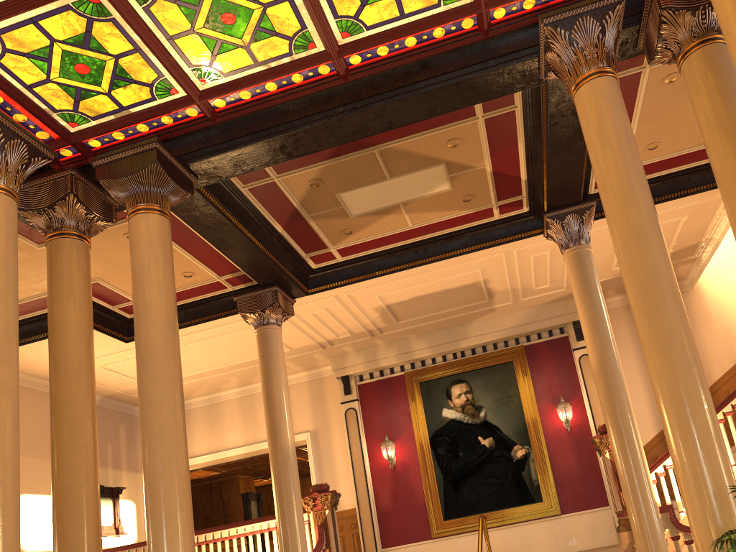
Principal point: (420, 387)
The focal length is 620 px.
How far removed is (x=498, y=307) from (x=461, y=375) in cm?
165

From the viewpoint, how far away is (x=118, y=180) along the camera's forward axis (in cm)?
542

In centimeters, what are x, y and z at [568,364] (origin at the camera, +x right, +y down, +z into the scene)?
(303, -45, 1251)

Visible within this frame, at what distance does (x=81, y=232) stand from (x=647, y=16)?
16.9ft

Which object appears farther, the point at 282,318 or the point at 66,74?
the point at 282,318

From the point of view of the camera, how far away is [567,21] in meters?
4.83

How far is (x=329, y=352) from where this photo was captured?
1291cm

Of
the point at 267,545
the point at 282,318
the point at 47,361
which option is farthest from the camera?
the point at 47,361

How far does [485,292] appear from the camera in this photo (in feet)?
36.8

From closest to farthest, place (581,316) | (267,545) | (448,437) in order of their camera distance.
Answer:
(581,316)
(267,545)
(448,437)

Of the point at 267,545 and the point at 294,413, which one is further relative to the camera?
the point at 294,413

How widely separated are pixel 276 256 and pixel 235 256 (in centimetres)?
56

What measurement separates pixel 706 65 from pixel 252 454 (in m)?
11.8

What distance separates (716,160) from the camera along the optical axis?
4593mm

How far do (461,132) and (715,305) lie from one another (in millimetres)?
8078

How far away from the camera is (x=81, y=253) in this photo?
222 inches

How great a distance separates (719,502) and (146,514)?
4.12m

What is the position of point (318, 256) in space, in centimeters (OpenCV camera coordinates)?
(-138, -180, 860)

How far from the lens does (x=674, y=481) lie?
831 cm

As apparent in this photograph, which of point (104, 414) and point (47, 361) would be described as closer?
point (47, 361)

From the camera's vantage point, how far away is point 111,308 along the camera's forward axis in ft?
29.3

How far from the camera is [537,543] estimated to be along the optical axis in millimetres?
11884

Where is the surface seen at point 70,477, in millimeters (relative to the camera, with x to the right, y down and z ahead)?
(-2781, 727, 5034)
